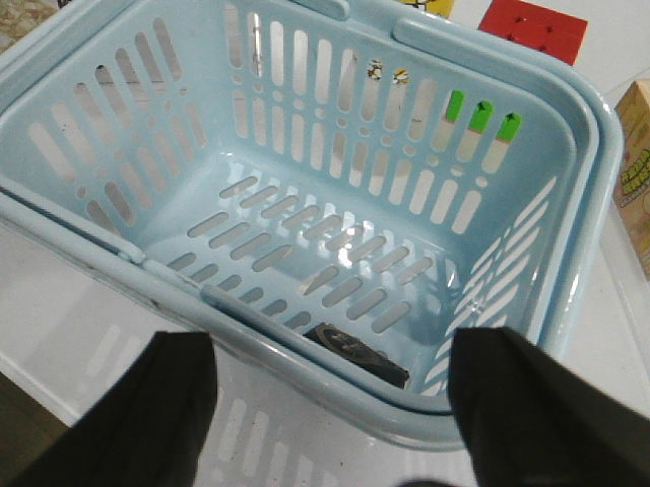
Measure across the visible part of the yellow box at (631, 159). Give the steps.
True span ≈ 13.8 cm
Edge pixels: (631, 83), (631, 242)
Span in the image = 242 - 83 = 159 px
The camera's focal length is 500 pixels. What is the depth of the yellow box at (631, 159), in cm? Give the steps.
Distance from the camera = focal length * true span / span in the image = 500 * 13.8 / 159 = 43.4 cm
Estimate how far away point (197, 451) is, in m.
0.098
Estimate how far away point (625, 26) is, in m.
0.604
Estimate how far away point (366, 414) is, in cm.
18.6
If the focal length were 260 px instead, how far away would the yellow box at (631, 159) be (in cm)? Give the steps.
Distance from the camera = focal length * true span / span in the image = 260 * 13.8 / 159 = 22.6 cm
